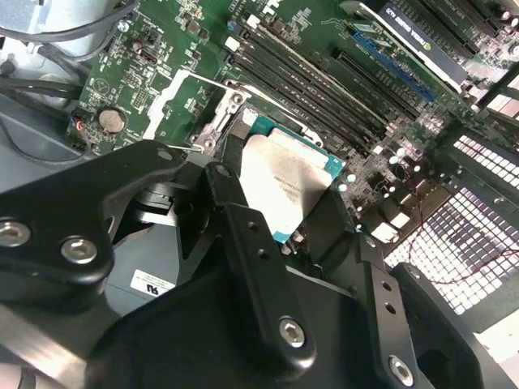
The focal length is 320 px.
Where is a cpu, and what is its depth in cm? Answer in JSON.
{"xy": [284, 178], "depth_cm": 14.3}
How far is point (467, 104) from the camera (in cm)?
20.6
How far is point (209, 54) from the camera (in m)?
0.251
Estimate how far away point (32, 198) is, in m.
0.066
